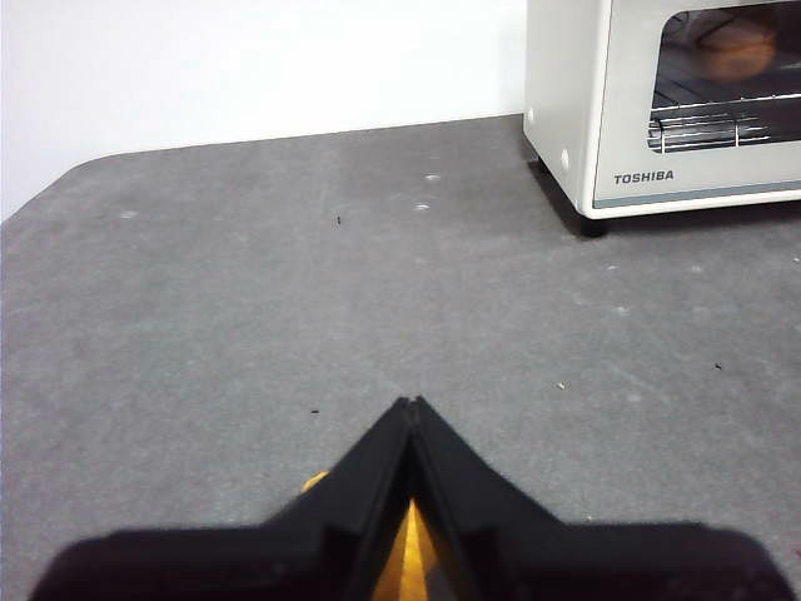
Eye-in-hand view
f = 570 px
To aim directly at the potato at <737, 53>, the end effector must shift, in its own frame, up.
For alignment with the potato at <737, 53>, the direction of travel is right.
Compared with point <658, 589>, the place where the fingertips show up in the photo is higher.
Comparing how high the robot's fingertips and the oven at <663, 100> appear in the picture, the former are lower.
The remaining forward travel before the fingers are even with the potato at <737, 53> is 28.1 cm.
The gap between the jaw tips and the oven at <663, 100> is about 33.4 cm.
